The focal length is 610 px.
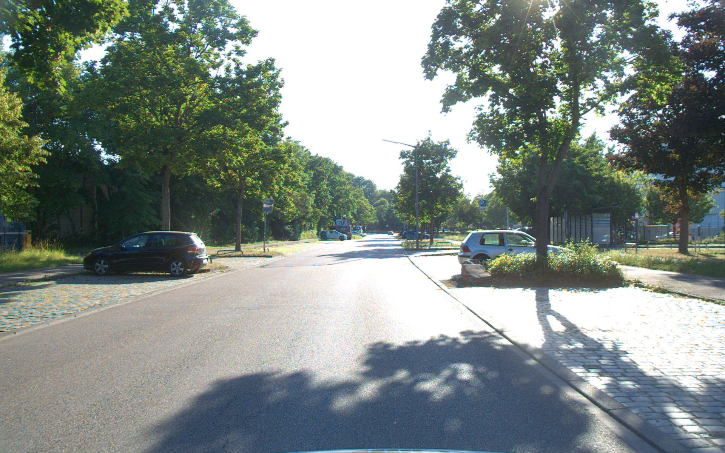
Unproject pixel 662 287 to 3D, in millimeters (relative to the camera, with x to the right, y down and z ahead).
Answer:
(7079, 1470, 14655)

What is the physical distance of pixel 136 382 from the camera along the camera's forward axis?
6.28 meters

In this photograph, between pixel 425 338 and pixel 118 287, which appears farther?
pixel 118 287

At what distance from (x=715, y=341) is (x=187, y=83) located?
67.9 ft

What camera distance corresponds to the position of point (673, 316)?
10574 millimetres

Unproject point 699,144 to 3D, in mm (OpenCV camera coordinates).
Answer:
(17476, -3974, 32177)

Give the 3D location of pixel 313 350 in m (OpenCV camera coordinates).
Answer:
(-0.71, 1.58, 7.87)

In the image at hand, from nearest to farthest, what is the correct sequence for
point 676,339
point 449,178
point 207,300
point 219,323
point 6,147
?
point 676,339 → point 219,323 → point 207,300 → point 6,147 → point 449,178

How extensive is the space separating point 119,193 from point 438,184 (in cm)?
2970

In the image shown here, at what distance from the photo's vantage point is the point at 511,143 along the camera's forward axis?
57.3 feet

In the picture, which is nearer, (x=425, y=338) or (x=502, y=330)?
(x=425, y=338)

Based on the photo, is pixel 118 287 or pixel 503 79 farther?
pixel 118 287

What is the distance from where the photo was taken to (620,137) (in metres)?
32.1

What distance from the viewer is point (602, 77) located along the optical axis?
1618 cm

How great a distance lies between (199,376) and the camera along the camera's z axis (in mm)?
6473

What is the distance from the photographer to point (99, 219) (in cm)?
4299

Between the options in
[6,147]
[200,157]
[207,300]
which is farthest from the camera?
[6,147]

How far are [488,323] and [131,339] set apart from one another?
571cm

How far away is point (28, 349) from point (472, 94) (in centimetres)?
1397

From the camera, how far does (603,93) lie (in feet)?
57.8

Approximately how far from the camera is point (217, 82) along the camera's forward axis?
22827 mm

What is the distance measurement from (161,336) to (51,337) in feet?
6.12

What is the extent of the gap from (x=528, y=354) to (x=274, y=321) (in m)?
4.43
